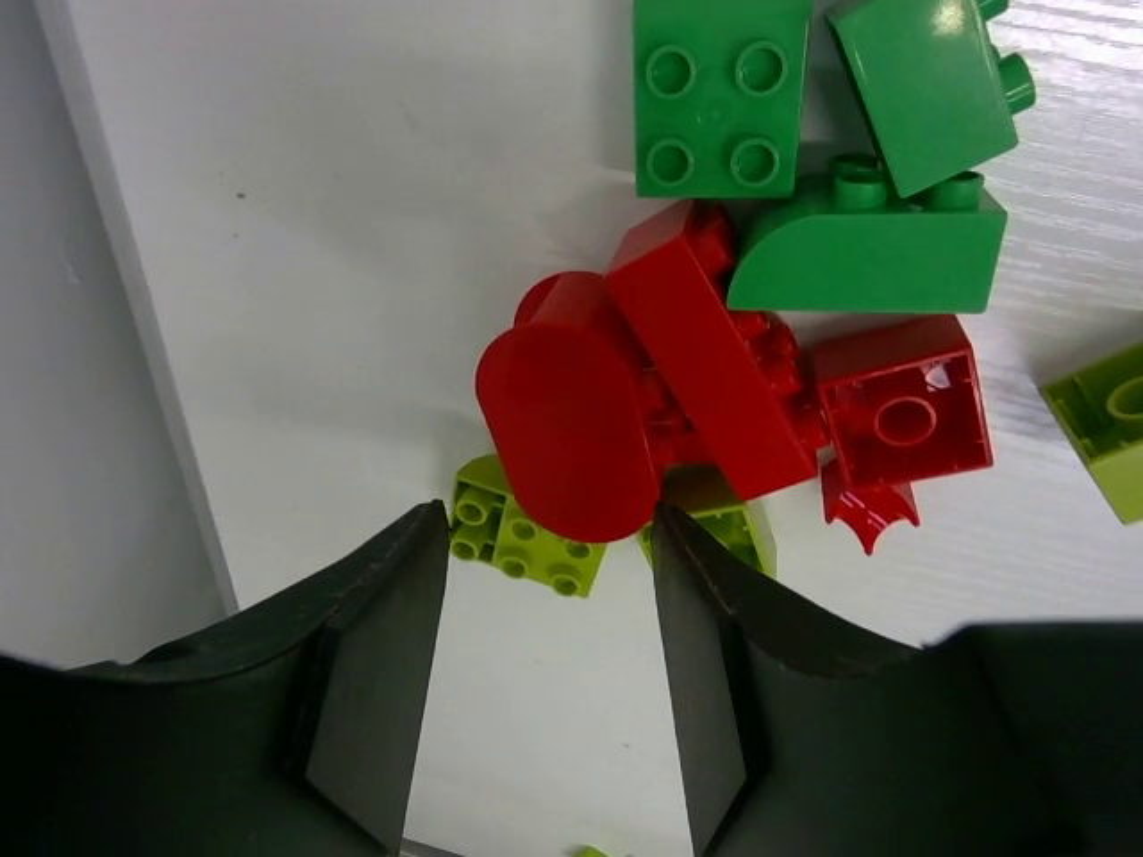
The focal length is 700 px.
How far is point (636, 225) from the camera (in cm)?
16.2
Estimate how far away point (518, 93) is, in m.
0.16
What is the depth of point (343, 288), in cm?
19.5
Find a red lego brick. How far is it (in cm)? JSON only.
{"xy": [899, 388], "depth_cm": 15.3}
